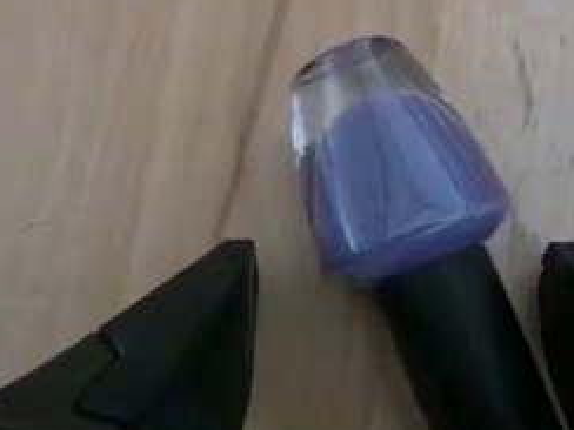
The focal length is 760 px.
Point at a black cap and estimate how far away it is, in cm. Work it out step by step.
Location: (478, 395)
Edges: (423, 412), (535, 365)
Size in pixels = √((535 - 423)² + (412 - 365)²) = 121 px
True size ≈ 1.5 cm
Depth = focal length × true size / size in pixels = 760 × 1.5 / 121 = 9.4 cm
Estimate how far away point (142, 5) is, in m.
0.12
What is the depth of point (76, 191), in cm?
11.5
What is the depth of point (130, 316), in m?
0.08
